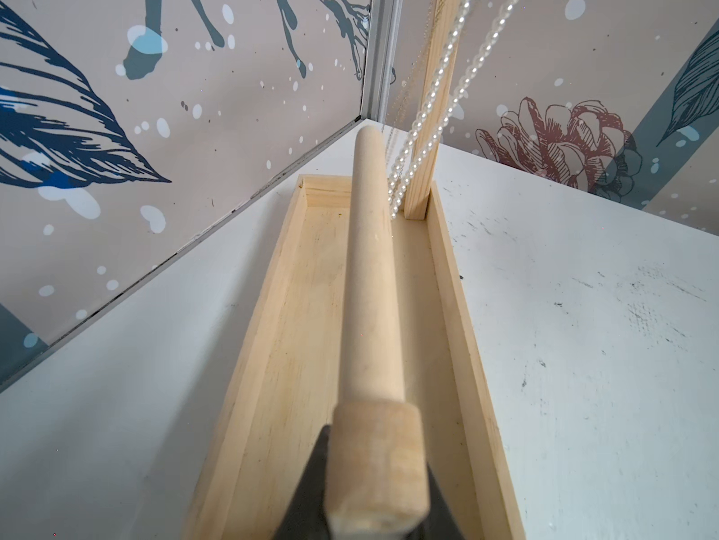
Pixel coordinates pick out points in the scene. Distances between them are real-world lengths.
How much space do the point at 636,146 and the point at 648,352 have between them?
34.9cm

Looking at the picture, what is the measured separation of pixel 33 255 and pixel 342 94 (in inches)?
17.68

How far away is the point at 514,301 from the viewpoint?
0.295m

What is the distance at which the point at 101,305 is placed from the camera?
0.265 meters

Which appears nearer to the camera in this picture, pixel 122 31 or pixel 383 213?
pixel 383 213

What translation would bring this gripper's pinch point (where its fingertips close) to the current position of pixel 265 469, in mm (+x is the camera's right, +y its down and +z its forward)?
(-56, 58, 81)

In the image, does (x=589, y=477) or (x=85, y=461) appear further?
(x=589, y=477)

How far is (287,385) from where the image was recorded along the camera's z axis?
8.28 inches

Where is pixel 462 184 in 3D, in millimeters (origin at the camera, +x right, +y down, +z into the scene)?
(151, -116, 436)

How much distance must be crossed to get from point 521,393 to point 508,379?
1.2 cm

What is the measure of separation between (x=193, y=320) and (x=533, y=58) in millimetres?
555

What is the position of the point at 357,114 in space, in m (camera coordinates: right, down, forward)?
(-0.004, -0.284, 0.588)

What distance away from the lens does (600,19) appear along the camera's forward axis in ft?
1.270

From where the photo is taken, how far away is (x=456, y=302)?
0.219 meters

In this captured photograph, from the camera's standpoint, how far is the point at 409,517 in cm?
5.4

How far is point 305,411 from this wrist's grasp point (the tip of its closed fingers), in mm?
117

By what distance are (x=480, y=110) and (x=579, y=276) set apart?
13.10 inches

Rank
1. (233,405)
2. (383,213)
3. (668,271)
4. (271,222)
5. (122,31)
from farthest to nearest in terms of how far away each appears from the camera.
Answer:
1. (668,271)
2. (271,222)
3. (122,31)
4. (233,405)
5. (383,213)

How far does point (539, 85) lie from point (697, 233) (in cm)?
30.2

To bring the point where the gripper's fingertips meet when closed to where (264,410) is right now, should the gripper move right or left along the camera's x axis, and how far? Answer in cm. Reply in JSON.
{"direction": "left", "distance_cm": 6.3}

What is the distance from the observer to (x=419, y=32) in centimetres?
50.0

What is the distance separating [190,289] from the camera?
0.262m

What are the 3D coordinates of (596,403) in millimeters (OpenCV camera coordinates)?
(185, 97, 234)

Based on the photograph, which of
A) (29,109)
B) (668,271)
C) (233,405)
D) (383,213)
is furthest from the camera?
(668,271)

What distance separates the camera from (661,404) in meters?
0.240

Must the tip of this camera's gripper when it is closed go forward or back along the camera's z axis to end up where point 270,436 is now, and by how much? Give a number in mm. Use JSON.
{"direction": "forward", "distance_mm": 93}

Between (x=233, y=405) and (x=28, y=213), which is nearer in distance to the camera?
(x=233, y=405)
